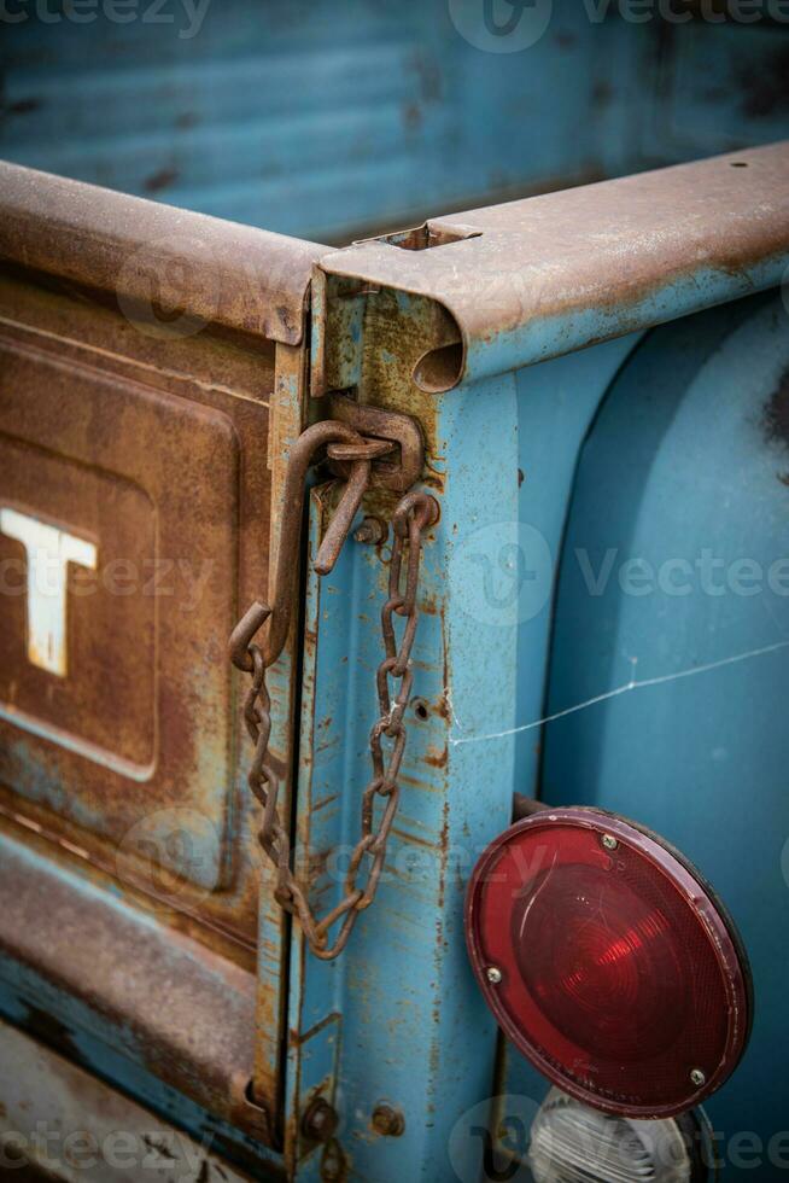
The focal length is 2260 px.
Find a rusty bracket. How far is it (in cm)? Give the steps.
Position in the image: (387, 432)
Edges: (334, 391), (419, 478)
Span in pixels = √((419 - 334)² + (478 - 391)²) = 122 px
True span ≈ 4.9 cm
Distance from the camera = focal length · true span / span in pixels = 2260 · 4.9 / 122 = 90.8 cm
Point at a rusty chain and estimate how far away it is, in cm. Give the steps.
Position in the image: (386, 674)
Edges: (325, 960), (346, 427)
Span in pixels = √((346 - 325)² + (960 - 427)²) = 533 px
True span ≈ 22.3 cm
Distance from the camera = focal length · true span / span in pixels = 2260 · 22.3 / 533 = 94.6 cm
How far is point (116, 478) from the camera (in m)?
1.06
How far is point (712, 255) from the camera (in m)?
0.99
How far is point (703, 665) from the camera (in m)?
1.02
